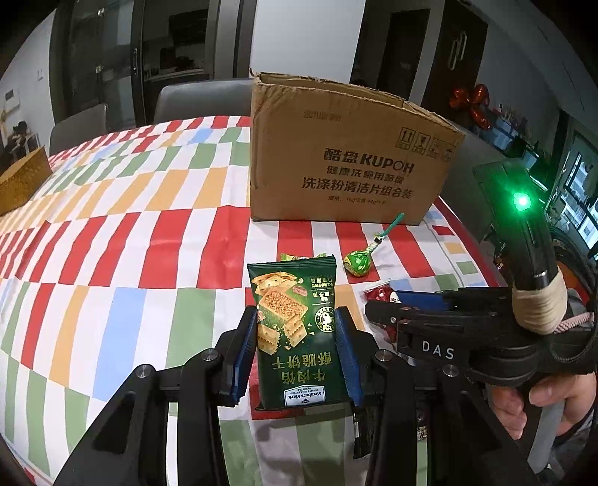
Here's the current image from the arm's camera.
sensor-to-spot at pixel <344, 259> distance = 219 mm.
the spot at pixel <448, 141> or the spot at pixel <227, 414> farther away = The spot at pixel <448, 141>.
the spot at pixel <403, 150> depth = 200 mm.
the spot at pixel <259, 161> distance to camera = 200 mm.
farthest of the spot at pixel <243, 172> and the spot at pixel <448, 322> = The spot at pixel <243, 172>.
the spot at pixel <243, 172> to the spot at pixel <227, 414> straight line = 317 mm.
